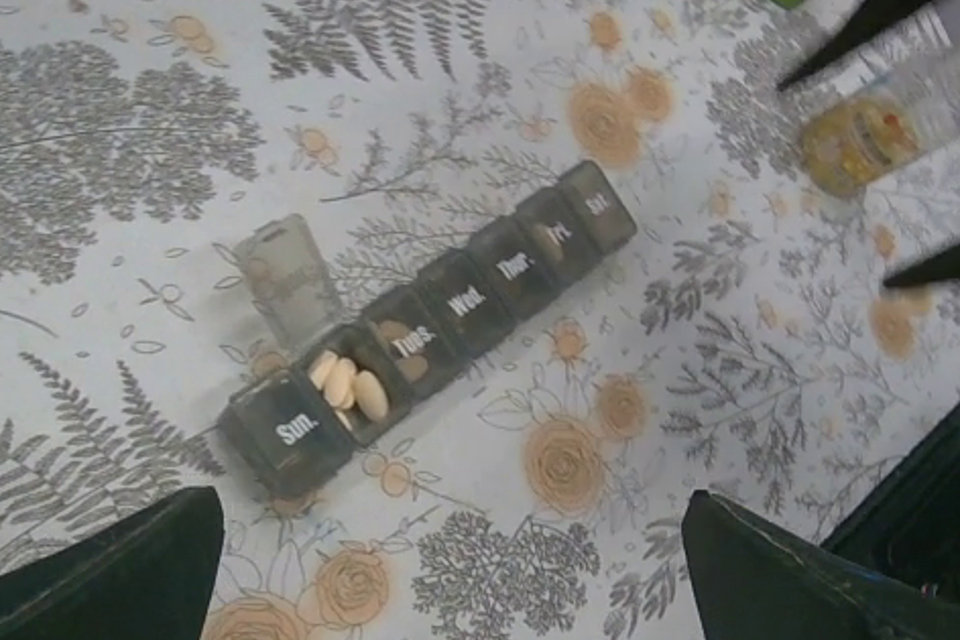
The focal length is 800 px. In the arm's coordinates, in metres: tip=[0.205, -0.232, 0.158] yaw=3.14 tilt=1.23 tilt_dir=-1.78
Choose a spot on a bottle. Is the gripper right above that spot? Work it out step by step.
Bottle: at (920, 104)
Where the gripper would land: (251, 575)
Gap right in the picture ~ 0.306 m
Gap up in the picture ~ 0.248 m
Picture right, in the arm's axes = (cos(yaw), sin(yaw)) = (cos(3.14), sin(3.14)) = (-1.000, 0.002)
Picture up, in the arm's axes = (-sin(yaw), cos(yaw)) = (-0.002, -1.000)
Move = gap right * picture right + gap up * picture up = 0.306 * (-1.000, 0.002) + 0.248 * (-0.002, -1.000) = (-0.306, -0.247) m
Target = tip + move = (0.205, -0.232) + (-0.306, -0.247) = (-0.101, -0.479) m
Length of the move = sqrt((-0.306)**2 + (-0.247)**2) = 0.393 m
Lined up (within 0.02 m)? 0.393 >= 0.02, so no
